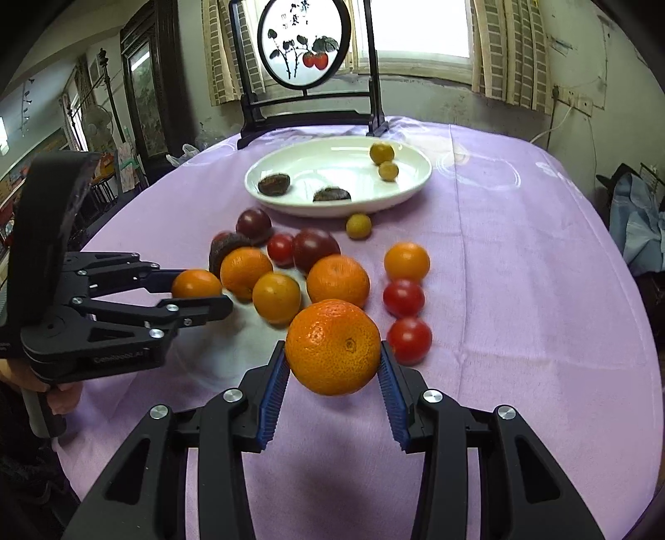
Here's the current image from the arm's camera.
- object width the dimpled mandarin at pixel (333, 347): 4.1 cm
- depth to the dimpled mandarin at pixel (333, 347): 10.0 cm
